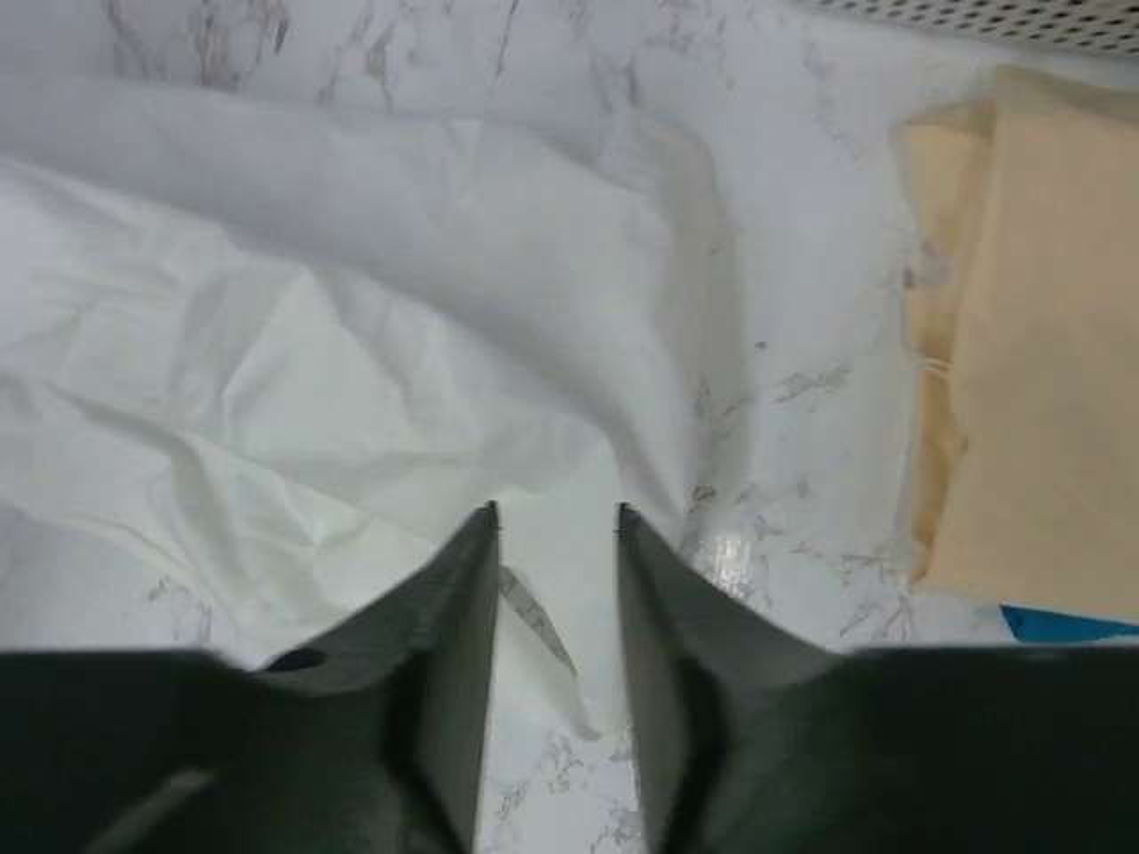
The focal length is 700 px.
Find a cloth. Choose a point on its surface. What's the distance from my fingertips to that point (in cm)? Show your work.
Where the fingertips would meet: pixel (557, 526), depth: about 14.9 cm
Cloth: pixel (1022, 177), depth: about 29.7 cm
Forward = object depth - fingertip depth = 29.7 - 14.9 = 14.8 cm
Right of the fingertips: about 19.9 cm
Down from the fingertips: about -12.9 cm
Total distance = sqrt(forward^2 + right^2 + down^2) = sqrt(14.8^2 + 19.9^2 + (-12.9)^2) = 28.0 cm
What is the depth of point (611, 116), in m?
0.38
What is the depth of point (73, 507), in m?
0.41
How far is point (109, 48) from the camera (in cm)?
42.1
